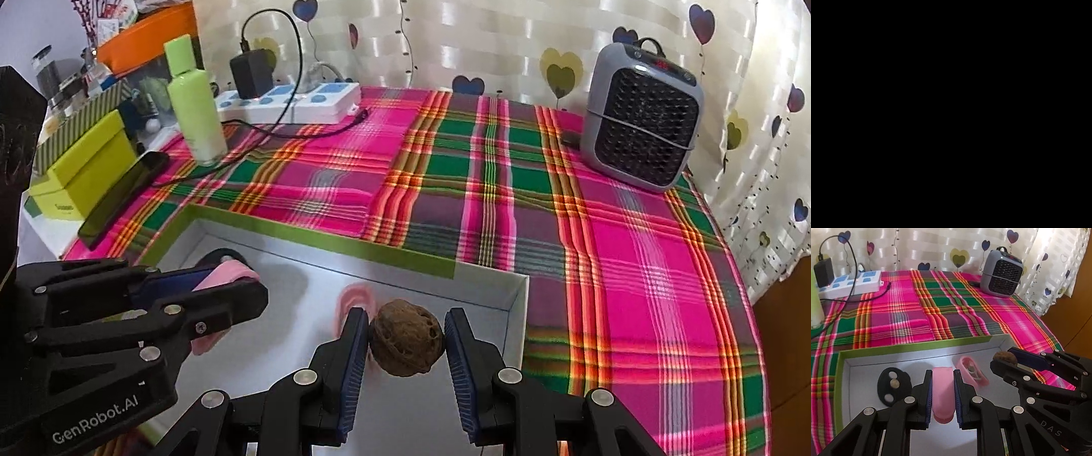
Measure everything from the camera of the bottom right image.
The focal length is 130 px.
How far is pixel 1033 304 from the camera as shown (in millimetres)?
772

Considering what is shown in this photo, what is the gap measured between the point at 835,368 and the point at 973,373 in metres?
0.188

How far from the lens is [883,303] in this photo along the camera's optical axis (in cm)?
22.9

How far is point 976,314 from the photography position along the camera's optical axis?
27.9cm

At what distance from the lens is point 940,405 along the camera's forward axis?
94mm

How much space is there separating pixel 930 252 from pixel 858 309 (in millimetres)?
298

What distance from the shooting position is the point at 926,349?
16.2cm

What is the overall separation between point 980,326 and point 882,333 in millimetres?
175

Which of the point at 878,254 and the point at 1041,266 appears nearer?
the point at 878,254

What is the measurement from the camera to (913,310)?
0.239 meters

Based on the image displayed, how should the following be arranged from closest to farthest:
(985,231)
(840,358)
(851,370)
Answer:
(840,358) < (851,370) < (985,231)

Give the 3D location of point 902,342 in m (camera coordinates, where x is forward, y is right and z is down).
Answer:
(0.187, -0.071, 0.001)

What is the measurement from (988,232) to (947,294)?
0.324m

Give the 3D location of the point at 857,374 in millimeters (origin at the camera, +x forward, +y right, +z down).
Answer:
(136, -118, 42)

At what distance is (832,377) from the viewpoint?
0.395 feet

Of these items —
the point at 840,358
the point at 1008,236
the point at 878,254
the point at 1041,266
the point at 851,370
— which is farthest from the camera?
the point at 1041,266

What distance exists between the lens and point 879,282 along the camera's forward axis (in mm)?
262

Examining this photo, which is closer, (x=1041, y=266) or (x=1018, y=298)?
(x=1018, y=298)

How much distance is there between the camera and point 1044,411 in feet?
0.223

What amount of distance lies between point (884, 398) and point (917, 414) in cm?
6.6

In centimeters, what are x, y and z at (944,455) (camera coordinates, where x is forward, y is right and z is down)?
(10.7, -0.5, 12.2)

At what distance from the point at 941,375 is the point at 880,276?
1.010ft

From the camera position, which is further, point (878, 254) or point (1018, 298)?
point (1018, 298)
